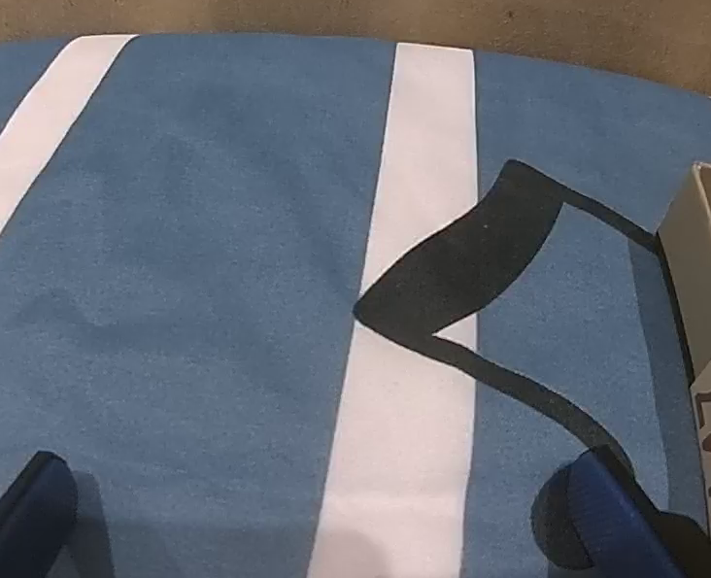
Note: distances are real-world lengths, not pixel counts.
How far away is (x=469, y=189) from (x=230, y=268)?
0.069 m

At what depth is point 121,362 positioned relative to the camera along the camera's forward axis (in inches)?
5.03

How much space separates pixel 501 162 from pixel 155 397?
11.7 cm

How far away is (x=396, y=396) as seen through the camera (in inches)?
4.95

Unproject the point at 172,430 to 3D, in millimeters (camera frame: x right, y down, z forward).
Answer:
(-38, 30, 119)

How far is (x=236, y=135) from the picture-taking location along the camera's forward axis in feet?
0.572

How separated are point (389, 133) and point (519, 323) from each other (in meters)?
0.073

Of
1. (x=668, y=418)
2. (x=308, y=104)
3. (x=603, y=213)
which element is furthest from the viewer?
(x=308, y=104)

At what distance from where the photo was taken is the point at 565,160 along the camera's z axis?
173 millimetres

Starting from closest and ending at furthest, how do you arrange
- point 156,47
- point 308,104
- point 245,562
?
1. point 245,562
2. point 308,104
3. point 156,47

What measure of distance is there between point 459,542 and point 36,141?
17.3 centimetres

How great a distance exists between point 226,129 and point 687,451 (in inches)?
6.11

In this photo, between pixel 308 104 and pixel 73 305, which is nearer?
pixel 73 305

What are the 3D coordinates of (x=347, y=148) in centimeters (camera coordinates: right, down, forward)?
(-0.2, -4.1, 17.2)

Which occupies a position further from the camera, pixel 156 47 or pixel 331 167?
pixel 156 47

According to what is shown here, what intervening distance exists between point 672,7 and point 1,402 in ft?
0.952

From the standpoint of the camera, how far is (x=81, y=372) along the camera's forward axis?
126 mm

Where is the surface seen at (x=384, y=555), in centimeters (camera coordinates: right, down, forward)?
(0.6, 5.1, 10.6)

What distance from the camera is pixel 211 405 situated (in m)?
0.123

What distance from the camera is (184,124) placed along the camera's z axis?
0.177 metres

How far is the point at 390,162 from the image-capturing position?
0.169 meters

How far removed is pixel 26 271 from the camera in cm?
14.2

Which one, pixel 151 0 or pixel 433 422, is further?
pixel 151 0
